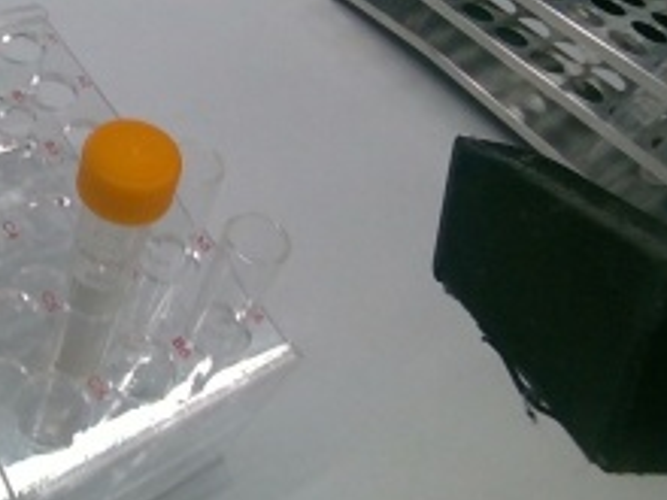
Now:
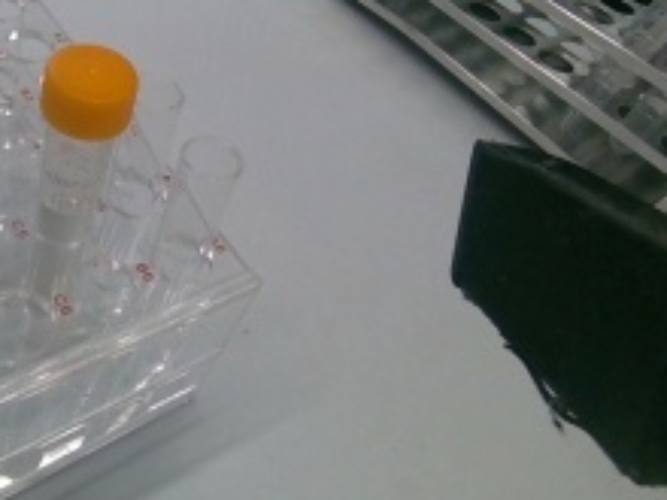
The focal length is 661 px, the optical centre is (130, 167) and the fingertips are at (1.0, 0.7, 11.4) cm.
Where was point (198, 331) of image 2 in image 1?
[235, 408]
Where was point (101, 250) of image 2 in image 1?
[134, 318]
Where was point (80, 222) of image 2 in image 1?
[114, 296]
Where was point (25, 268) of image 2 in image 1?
[56, 340]
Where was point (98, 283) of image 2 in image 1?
[132, 358]
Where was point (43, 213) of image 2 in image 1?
[76, 287]
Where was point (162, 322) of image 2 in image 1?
[199, 403]
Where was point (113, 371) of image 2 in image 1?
[148, 453]
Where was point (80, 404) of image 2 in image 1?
[114, 485]
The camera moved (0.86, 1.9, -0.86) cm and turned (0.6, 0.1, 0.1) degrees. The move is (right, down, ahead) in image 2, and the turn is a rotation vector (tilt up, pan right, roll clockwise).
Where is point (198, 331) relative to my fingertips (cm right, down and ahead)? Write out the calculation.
Match in image 1: (235, 408)
Lens distortion: small
Without the rotation = (235, 408) rotated by (-0.6, -0.1, -0.1) degrees = (235, 416)
Shift in y = 416 - 331 = 85 px
Pixels from centre = 416 - 167 = 249 px
Depth = (focal length * move down - pixels from centre * move ahead) / shift = (661 * 1.9 - 249 * (-0.86)) / 85 = (1255.9 - (-214.14)) / 85 = 1470.04 / 85 = 17.3 cm
Right of the camera = (x - centre x) * depth / focal length = (198 - 130) * 17.3 / 661 = 1.8 cm
Down from the camera = (y - centre y) * depth / focal length = (331 - 167) * 17.3 / 661 = 4.3 cm
Offset = (right, down, depth) - fingertips = (1.8, 4.3, 17.3) - (1.0, 0.7, 11.4) = (0.8, 3.6, 5.9) cm
Between the fingers? no
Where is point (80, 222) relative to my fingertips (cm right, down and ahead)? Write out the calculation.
Match in image 1: (114, 296)
Lens distortion: small
Without the rotation = (114, 296) rotated by (-0.6, -0.1, -0.1) degrees = (113, 303)
Shift in y = 303 - 222 = 81 px
Pixels from centre = 303 - 167 = 136 px
Depth = (focal length * move down - pixels from centre * move ahead) / shift = (661 * 1.9 - 136 * (-0.86)) / 81 = (1255.9 - (-116.96)) / 81 = 1372.86 / 81 = 16.9 cm
Right of the camera = (x - centre x) * depth / focal length = (80 - 130) * 16.9 / 661 = -1.3 cm
Down from the camera = (y - centre y) * depth / focal length = (222 - 167) * 16.9 / 661 = 1.4 cm
Offset = (right, down, depth) - fingertips = (-1.3, 1.4, 16.9) - (1.0, 0.7, 11.4) = (-2.3, 0.7, 5.5) cm
Between the fingers? no
